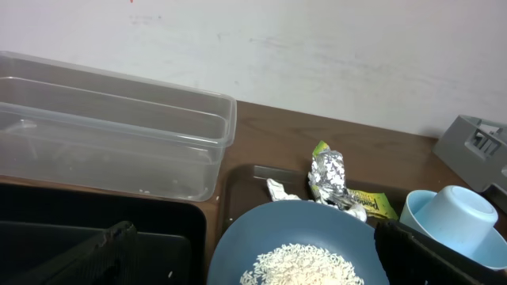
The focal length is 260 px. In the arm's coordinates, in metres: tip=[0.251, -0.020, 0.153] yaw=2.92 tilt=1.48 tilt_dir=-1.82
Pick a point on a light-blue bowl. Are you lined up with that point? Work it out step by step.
Light-blue bowl: pixel (488, 256)
Going straight down, the gripper lands: below the image
Error right in the image ≈ 0.318 m
Error up in the image ≈ 0.127 m
Image right, in the arm's axes = (cos(yaw), sin(yaw)) = (cos(2.92), sin(2.92)) = (-0.976, 0.220)
Image up, in the arm's axes = (-sin(yaw), cos(yaw)) = (-0.220, -0.976)
Move = error right · image right + error up · image up = 0.318 · (-0.976, 0.220) + 0.127 · (-0.220, -0.976) = (-0.338, -0.054) m
Target = tip + move = (0.251, -0.020) + (-0.338, -0.054) = (-0.087, -0.074) m
Length of the move = √((-0.338)² + (-0.054)²) = 0.342 m
Lined up (within 0.02 m)? 0.342 ≥ 0.02, so no
